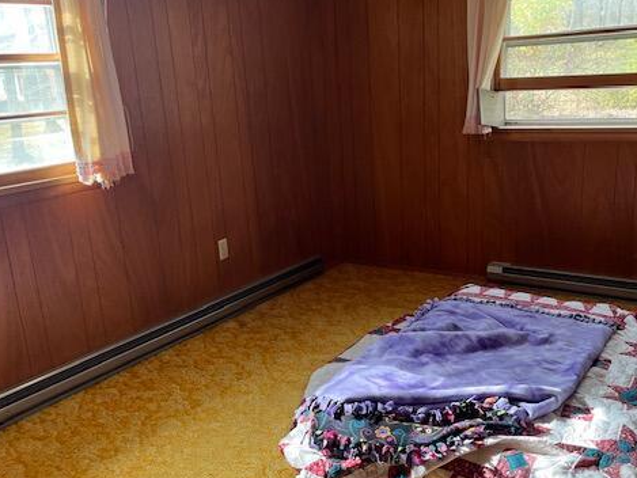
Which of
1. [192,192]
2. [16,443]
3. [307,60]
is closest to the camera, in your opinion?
[16,443]

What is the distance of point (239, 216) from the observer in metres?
3.77

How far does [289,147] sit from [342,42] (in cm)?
73

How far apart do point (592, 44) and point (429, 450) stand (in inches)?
95.3

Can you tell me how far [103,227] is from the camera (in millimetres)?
3060

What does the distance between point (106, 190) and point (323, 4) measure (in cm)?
191

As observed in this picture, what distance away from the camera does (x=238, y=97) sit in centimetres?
368

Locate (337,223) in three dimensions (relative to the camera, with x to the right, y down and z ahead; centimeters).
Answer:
(12, -10, 445)

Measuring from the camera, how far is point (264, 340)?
130 inches

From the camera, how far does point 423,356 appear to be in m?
2.32

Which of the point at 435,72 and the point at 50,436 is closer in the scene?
the point at 50,436

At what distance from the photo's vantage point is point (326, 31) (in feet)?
13.8

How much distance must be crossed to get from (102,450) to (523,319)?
1605 millimetres

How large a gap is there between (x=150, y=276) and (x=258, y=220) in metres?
0.81

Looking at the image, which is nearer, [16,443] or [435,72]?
[16,443]

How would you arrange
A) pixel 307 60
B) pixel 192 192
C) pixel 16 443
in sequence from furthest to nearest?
1. pixel 307 60
2. pixel 192 192
3. pixel 16 443

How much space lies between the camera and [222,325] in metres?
3.52

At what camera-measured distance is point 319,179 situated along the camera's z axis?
14.1 ft

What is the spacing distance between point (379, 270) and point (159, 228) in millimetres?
1536

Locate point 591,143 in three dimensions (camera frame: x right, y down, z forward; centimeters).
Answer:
(140, -49, 352)

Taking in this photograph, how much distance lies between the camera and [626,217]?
353 cm

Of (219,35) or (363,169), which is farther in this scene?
(363,169)

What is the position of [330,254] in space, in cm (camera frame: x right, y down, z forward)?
(8, 10, 446)
